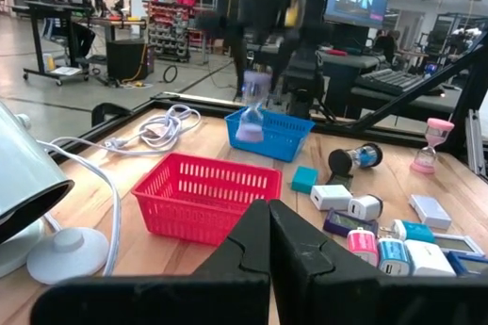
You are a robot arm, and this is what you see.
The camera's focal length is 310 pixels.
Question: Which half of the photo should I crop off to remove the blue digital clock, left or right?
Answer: right

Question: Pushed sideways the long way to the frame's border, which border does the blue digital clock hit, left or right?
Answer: left

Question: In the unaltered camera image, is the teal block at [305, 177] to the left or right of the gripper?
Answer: right

